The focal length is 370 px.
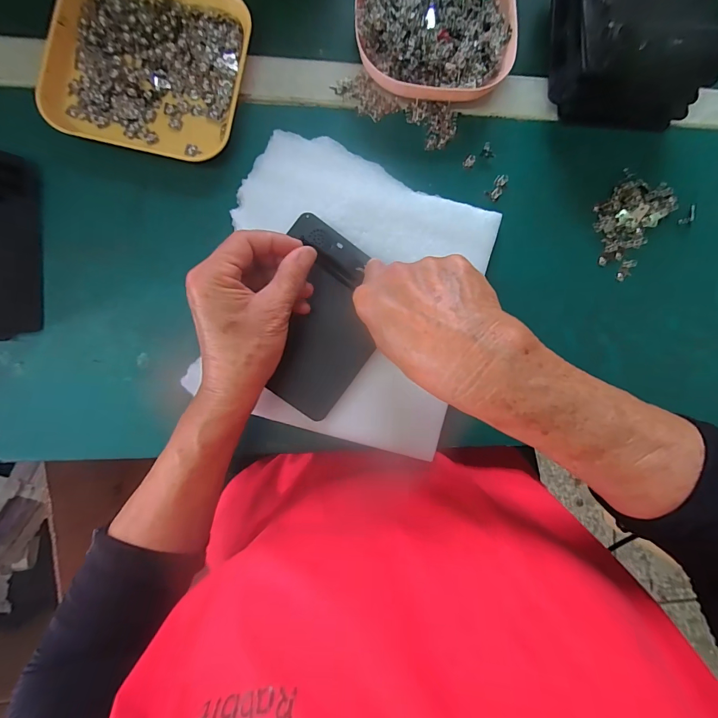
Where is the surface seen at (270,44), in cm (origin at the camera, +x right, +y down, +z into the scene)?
(-7.4, -26.5, 30.8)

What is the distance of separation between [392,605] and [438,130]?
13.93 inches

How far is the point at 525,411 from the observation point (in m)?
0.191

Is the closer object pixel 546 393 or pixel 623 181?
pixel 546 393

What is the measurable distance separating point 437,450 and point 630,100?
0.342 metres

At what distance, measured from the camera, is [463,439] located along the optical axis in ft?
1.092

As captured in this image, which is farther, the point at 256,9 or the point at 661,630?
the point at 256,9

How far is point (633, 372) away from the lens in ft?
1.134

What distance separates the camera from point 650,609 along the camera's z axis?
208mm

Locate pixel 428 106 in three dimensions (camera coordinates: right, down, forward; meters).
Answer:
(0.062, -0.222, 0.317)

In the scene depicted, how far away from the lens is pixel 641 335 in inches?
13.53

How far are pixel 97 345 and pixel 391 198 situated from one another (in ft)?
0.898

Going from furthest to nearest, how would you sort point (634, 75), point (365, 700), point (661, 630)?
point (634, 75)
point (661, 630)
point (365, 700)

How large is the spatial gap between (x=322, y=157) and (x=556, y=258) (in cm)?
23.0

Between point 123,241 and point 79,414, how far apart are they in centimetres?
14.8

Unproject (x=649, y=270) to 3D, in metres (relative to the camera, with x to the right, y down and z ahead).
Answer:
(0.273, -0.083, 0.335)

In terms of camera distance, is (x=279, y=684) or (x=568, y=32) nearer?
(x=279, y=684)

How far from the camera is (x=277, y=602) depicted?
21.0 centimetres

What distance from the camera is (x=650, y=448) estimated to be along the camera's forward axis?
0.187m

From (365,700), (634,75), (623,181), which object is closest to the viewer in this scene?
(365,700)

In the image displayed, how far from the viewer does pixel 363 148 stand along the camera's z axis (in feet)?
1.078

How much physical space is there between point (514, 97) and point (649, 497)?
33.8 centimetres

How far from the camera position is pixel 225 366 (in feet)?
0.773
